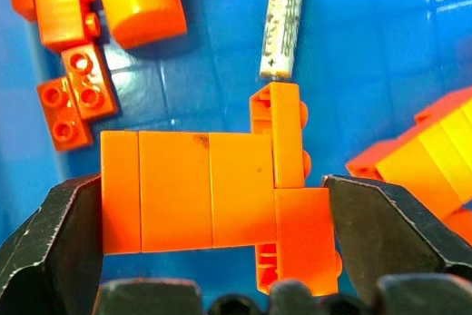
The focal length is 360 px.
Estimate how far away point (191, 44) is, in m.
0.151
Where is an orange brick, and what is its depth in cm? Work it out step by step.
Location: (119, 145)
Edges: (119, 131), (121, 252)
Apparent size = √((121 - 119)² + (252 - 131)²) = 121 px
Physical size ≈ 3.1 cm
Distance from the camera = focal length · physical size / apparent size = 360 · 3.1 / 121 = 9.2 cm
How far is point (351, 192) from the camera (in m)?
0.088
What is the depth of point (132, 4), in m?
0.124
